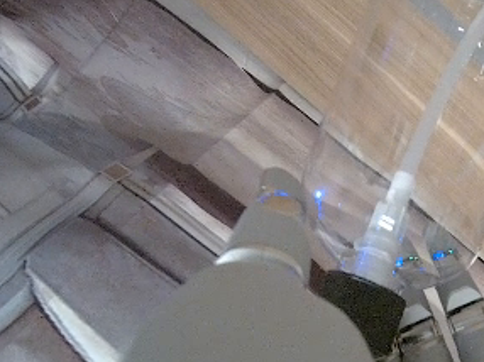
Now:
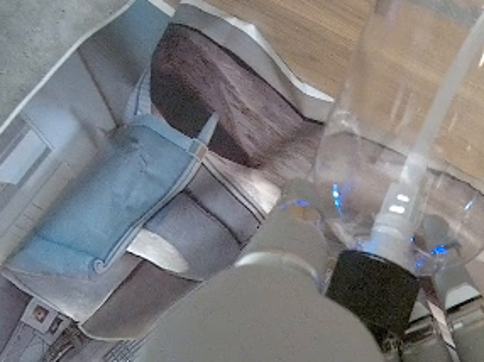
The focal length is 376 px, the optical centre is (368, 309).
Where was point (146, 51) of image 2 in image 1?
out of view
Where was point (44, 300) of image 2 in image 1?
out of view
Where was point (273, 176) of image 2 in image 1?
[39, 37]
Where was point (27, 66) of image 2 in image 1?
out of view
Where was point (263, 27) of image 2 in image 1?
out of view
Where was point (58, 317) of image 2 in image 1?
out of view
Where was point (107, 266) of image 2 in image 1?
out of view
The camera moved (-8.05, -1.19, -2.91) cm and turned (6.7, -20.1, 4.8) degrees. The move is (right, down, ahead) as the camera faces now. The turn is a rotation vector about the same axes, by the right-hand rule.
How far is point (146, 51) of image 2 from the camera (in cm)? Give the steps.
Match in image 1: out of view, so can't triangulate
Estimated depth ≈ 77.7 cm
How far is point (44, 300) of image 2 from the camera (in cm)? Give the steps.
Match in image 1: out of view, so can't triangulate
Estimated depth ≈ 69.7 cm
